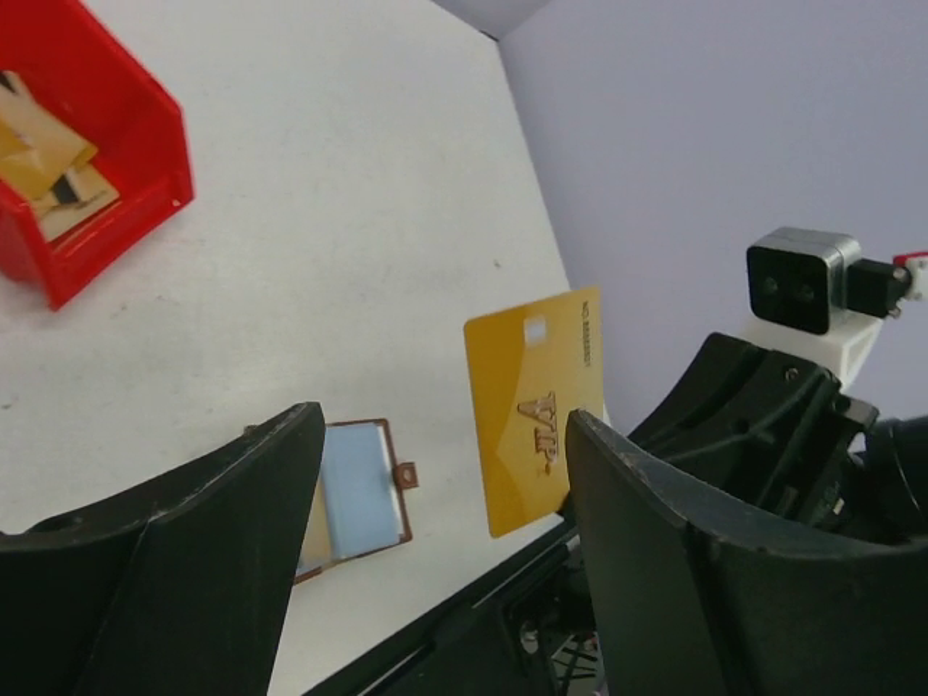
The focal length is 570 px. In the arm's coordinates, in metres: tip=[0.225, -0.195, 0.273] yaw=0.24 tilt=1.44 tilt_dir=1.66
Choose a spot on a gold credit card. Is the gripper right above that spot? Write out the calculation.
Gold credit card: pixel (532, 354)
Going straight down, the gripper lands at: (84, 530)
Gap right in the picture ≈ 0.040 m
Gap up in the picture ≈ 0.034 m
Picture right, in the arm's axes = (cos(yaw), sin(yaw)) = (cos(0.24), sin(0.24)) = (0.971, 0.238)
Picture up, in the arm's axes = (-sin(yaw), cos(yaw)) = (-0.238, 0.971)
Move = gap right * picture right + gap up * picture up = 0.040 * (0.971, 0.238) + 0.034 * (-0.238, 0.971) = (0.031, 0.043) m
Target = tip + move = (0.225, -0.195) + (0.031, 0.043) = (0.256, -0.152) m
Length of the move = sqrt(0.031^2 + 0.043^2) = 0.053 m
Lined up (within 0.02 m)? 0.053 >= 0.02, so no
